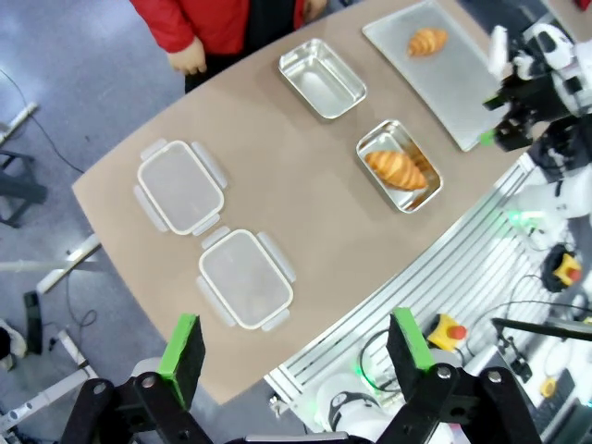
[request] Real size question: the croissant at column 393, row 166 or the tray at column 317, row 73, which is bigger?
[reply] The tray
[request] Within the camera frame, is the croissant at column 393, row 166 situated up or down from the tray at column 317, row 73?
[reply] Down
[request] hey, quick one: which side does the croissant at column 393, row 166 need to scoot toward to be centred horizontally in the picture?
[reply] Left
